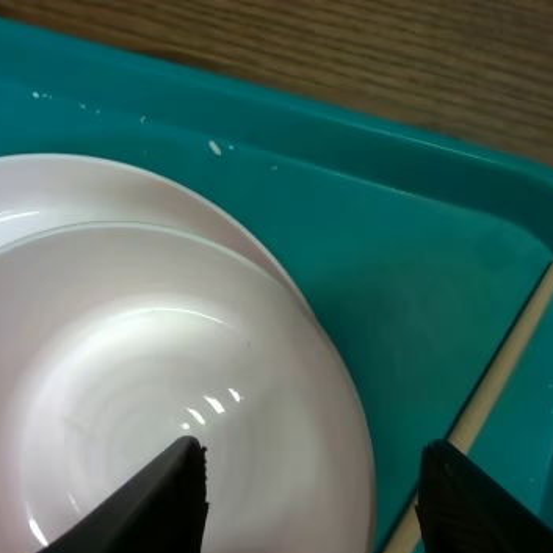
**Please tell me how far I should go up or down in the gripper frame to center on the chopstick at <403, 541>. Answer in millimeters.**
63 down

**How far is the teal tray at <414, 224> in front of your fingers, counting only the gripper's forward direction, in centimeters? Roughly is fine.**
9

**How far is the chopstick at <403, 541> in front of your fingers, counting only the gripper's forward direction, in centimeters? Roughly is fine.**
3

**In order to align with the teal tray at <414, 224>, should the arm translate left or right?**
right

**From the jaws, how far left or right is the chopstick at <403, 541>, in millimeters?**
28 to the right

